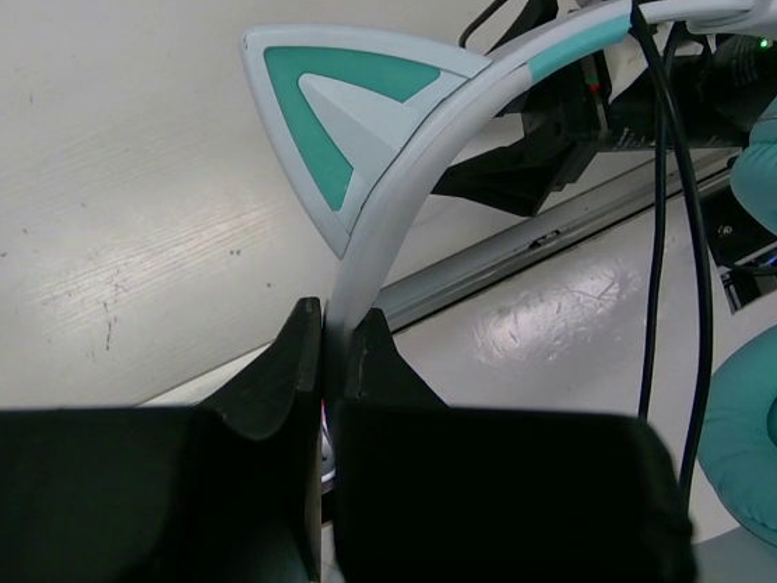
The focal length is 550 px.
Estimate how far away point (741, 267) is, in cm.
54.1
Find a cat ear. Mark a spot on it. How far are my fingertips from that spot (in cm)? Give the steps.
Where the fingertips would meet: pixel (343, 314), depth ≈ 14.9 cm
Cat ear: pixel (345, 94), depth ≈ 11.7 cm
Forward = object depth - fingertip depth = 11.7 - 14.9 = -3.2 cm
Right of the fingertips ≈ 0.2 cm
Down from the fingertips ≈ -5.0 cm
Straight-line distance = √(forward² + right² + down²) = √((-3.2)² + 0.2² + (-5.0)²) = 5.9 cm
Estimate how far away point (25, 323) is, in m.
0.45
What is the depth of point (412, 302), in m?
0.50
